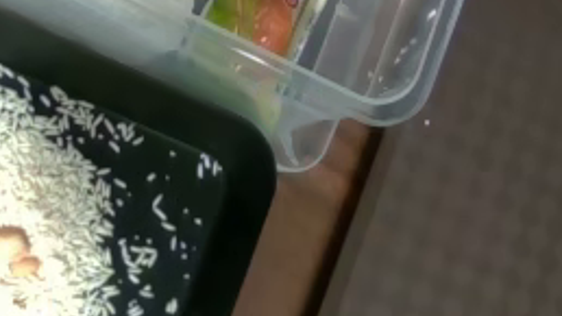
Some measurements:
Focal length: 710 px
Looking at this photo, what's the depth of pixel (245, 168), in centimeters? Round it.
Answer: 32
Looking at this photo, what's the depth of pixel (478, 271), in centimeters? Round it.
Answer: 37
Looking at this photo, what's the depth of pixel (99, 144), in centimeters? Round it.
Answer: 31
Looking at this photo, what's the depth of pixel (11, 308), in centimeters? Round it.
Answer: 29
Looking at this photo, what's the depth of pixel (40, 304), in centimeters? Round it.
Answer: 29
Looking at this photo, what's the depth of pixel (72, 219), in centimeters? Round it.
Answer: 30
